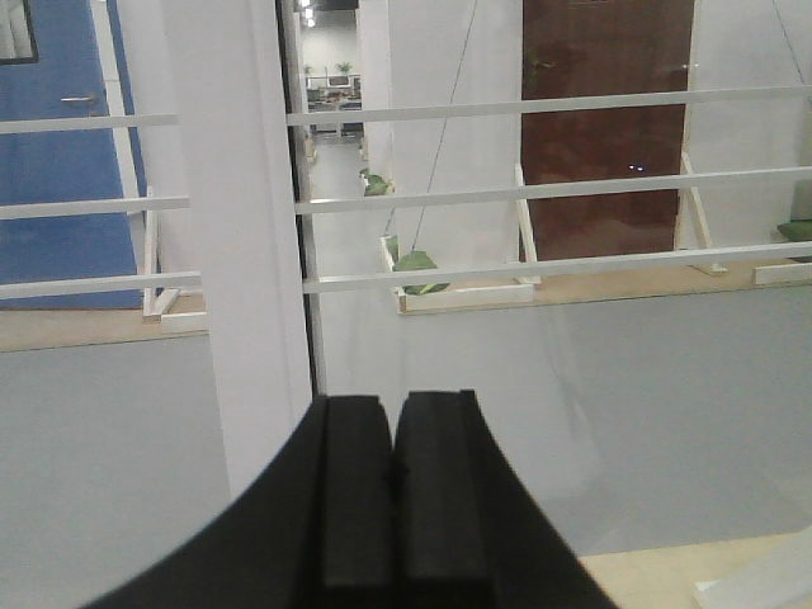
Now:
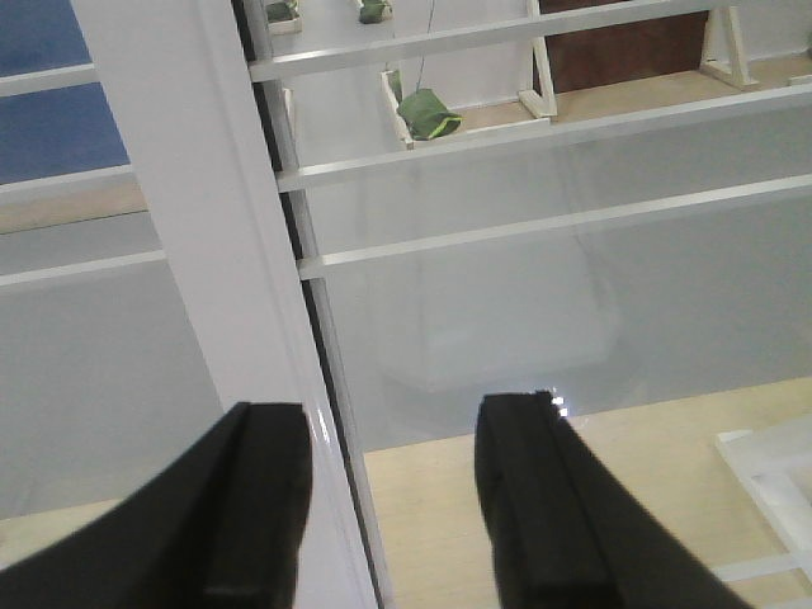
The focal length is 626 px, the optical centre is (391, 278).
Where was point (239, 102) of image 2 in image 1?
[278, 139]
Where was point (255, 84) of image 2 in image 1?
[291, 132]
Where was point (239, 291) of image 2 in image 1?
[253, 297]
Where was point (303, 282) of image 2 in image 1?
[307, 296]
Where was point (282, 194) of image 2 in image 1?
[299, 220]
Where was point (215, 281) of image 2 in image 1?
[235, 285]
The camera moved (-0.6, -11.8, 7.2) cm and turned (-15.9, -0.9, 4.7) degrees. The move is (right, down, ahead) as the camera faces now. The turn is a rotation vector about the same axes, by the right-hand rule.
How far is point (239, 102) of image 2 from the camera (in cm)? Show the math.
Same point in image 1: (278, 139)
Lens distortion: small
With the camera's turn undone = (278, 139) rotated by (15.9, 0.9, -4.7) degrees = (257, -49)
Shift in y = -49 - 102 = -151 px
Pixels from centre = -49 - 278 = -327 px
Depth = (focal length * move down - pixels from centre * move ahead) / shift = (626 * (-11.8) - (-327) * 7.2) / (-151) = (-7386.8 - (-2354.4)) / (-151) = -5032.4 / (-151) = 33.3 cm
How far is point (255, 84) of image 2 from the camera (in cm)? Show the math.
Same point in image 1: (291, 132)
Lens distortion: small
With the camera's turn undone = (291, 132) rotated by (15.9, 0.9, -4.7) degrees = (270, -59)
Shift in y = -59 - 84 = -143 px
Pixels from centre = -59 - 278 = -337 px
Depth = (focal length * move down - pixels from centre * move ahead) / shift = (626 * (-11.8) - (-337) * 7.2) / (-143) = (-7386.8 - (-2426.4)) / (-143) = -4960.4 / (-143) = 34.7 cm
